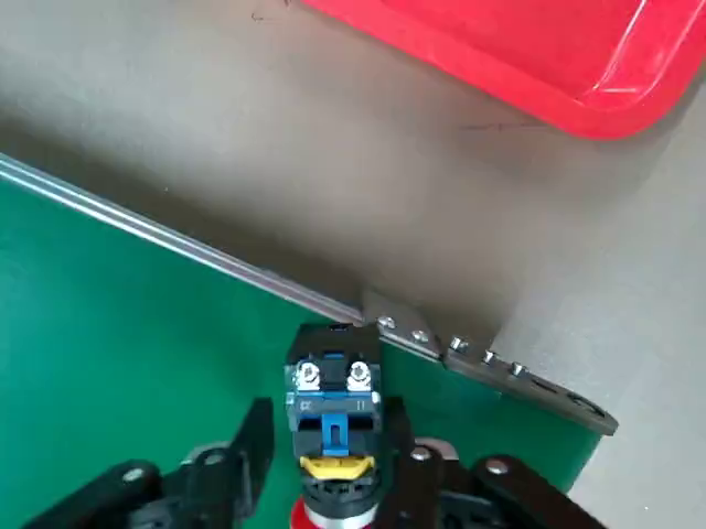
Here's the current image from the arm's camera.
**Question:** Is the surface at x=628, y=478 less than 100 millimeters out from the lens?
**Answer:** No

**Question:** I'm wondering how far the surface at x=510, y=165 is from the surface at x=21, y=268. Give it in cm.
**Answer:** My estimate is 22.1 centimeters.

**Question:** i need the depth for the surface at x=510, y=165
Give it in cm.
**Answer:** It's roughly 22.0 centimeters from the lens.

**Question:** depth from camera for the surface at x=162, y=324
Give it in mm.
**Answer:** Its depth is about 164 millimeters.

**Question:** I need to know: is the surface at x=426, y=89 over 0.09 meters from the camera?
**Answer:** Yes

